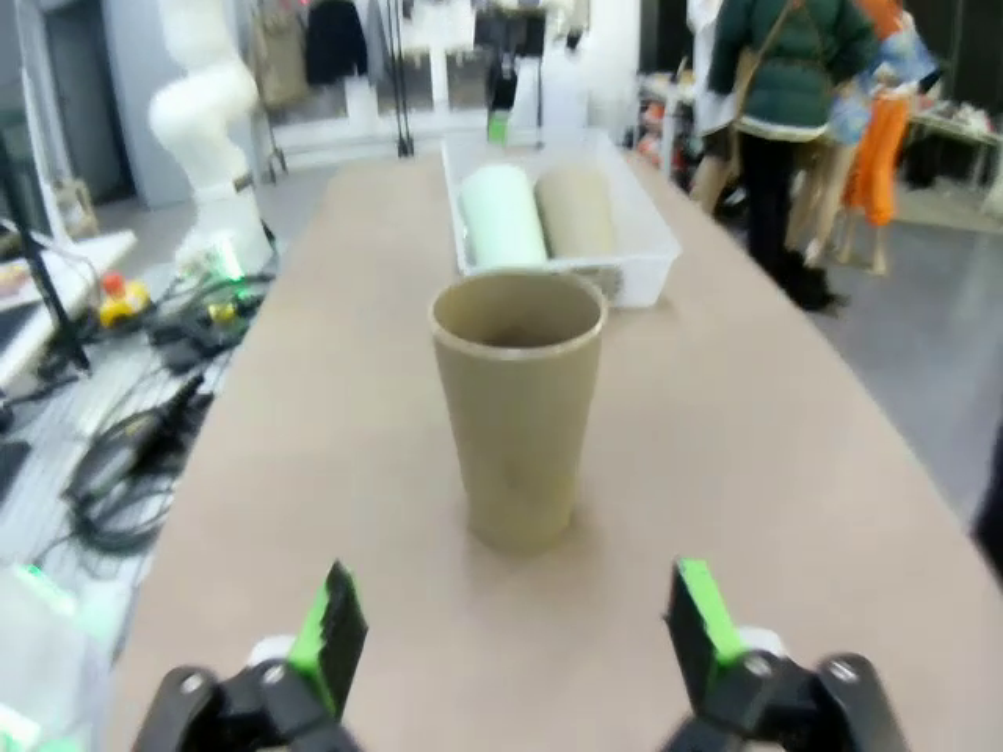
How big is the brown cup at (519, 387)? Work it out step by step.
Actual size ≈ 16.6 cm
Edge pixels: (519, 271), (519, 550)
Apparent size = 550 - 271 = 279 px
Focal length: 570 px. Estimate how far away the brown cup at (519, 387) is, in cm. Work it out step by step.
Distance from the camera = focal length * actual size / apparent size = 570 * 16.6 / 279 = 33.9 cm
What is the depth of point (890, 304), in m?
2.280
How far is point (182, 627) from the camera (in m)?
0.296
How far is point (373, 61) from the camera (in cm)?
329.3
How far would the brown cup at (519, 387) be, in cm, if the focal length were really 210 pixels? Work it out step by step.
Distance from the camera = focal length * actual size / apparent size = 210 * 16.6 / 279 = 12.5 cm
